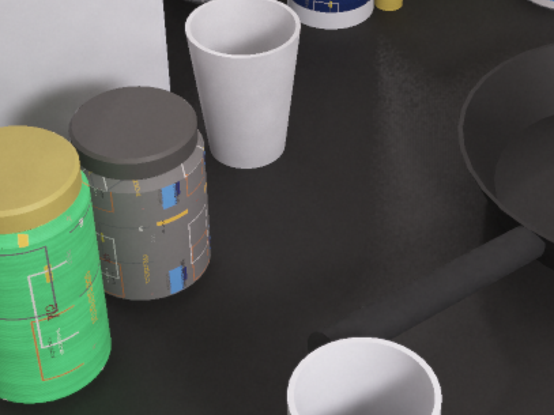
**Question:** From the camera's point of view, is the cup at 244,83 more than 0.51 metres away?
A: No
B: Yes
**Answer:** B

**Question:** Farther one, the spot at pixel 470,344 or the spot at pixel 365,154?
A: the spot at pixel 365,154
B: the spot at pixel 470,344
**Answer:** A

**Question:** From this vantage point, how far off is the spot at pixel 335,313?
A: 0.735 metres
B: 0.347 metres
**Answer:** A

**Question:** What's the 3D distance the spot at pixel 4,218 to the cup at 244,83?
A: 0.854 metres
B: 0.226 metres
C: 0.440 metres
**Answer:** B

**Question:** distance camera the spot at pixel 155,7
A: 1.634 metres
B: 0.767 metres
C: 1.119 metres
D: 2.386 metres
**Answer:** B

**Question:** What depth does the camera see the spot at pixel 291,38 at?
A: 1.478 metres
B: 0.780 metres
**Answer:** B

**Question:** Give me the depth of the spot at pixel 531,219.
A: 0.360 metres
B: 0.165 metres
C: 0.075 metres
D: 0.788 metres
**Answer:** D

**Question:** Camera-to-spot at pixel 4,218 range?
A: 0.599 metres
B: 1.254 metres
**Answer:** A

